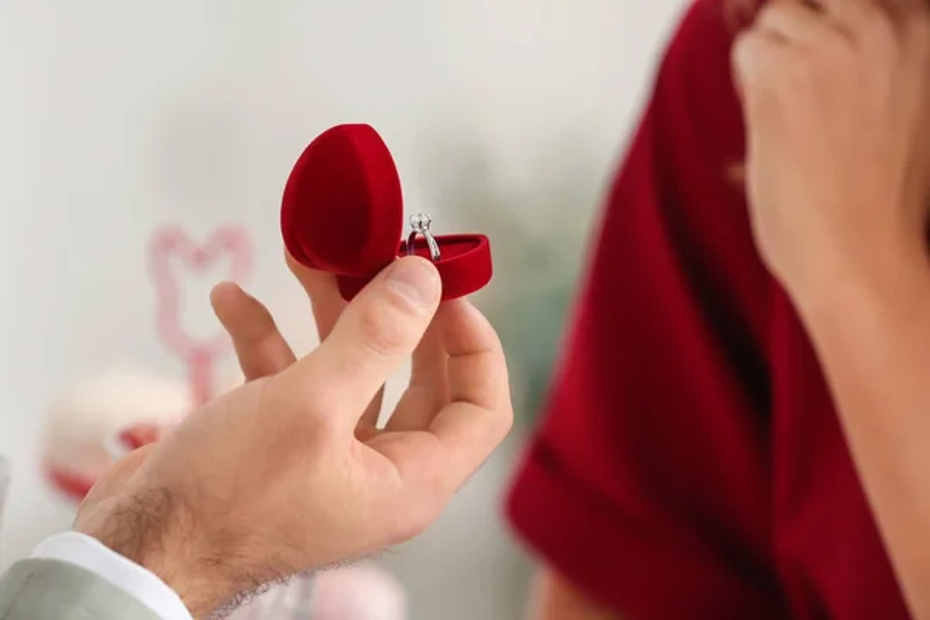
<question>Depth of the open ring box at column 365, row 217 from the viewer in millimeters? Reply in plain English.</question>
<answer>It's roughly 486 millimeters from the lens.</answer>
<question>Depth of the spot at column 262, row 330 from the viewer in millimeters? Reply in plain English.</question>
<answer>It's roughly 565 millimeters from the lens.</answer>
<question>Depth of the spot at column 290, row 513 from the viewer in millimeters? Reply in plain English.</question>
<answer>It's roughly 493 millimeters from the lens.</answer>
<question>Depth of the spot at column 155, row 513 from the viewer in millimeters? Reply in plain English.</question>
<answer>It's roughly 476 millimeters from the lens.</answer>
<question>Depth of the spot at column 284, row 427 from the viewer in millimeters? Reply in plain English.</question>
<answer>It's roughly 482 millimeters from the lens.</answer>
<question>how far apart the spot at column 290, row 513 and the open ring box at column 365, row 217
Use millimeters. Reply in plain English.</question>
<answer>Roughly 100 millimeters in a straight line.</answer>
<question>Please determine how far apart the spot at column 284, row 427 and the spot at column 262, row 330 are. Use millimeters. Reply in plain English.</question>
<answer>It's about 89 millimeters.</answer>
